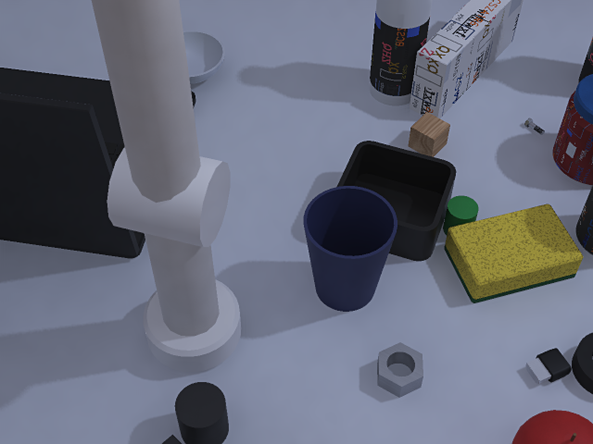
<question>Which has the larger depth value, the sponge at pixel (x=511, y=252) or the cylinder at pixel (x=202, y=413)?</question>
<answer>the sponge</answer>
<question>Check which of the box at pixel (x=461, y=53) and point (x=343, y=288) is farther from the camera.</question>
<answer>the box at pixel (x=461, y=53)</answer>
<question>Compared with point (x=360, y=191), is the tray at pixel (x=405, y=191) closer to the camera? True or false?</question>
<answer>false</answer>
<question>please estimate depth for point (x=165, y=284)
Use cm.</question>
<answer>70.2 cm</answer>
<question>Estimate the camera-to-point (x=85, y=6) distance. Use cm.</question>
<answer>110.9 cm</answer>
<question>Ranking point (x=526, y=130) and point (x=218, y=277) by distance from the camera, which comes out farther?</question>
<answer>point (x=526, y=130)</answer>
